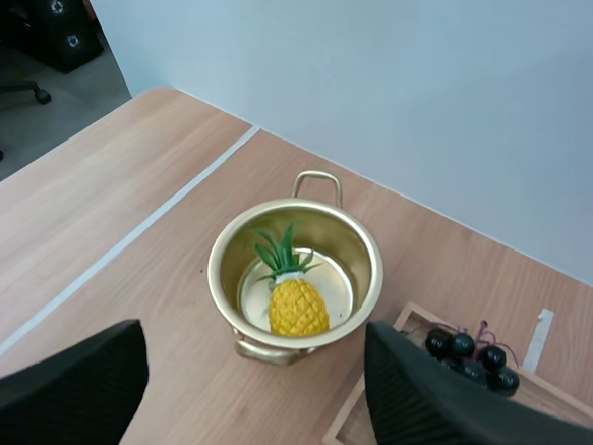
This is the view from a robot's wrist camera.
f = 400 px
Q1. Is the distance from the camera to the surface at (387, 429) smaller than the distance from the camera to the grapes at (468, 351)? Answer yes or no.
A1. yes

Q2. From this vantage point, how far off is the surface at (591, 276)?
A2. 43.0 centimeters

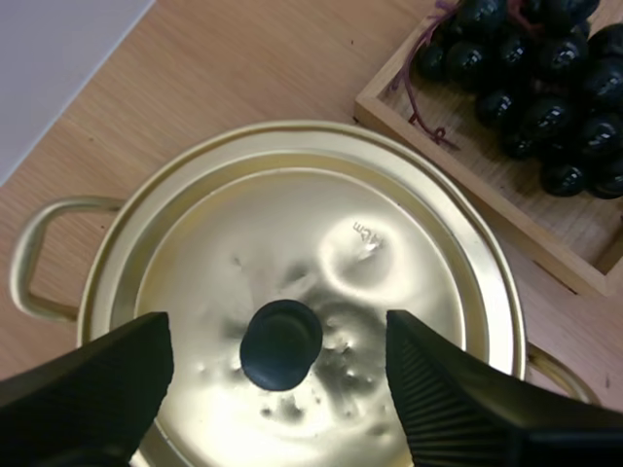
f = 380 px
Q3. Is the distance from the camera to the surface at (492, 303) smaller than the distance from the camera to the black knob at (282, 344)? Answer yes or no.
A3. no

Q4. From this vantage point, how far off is the surface at (531, 322)?
A4. 20.9 centimeters

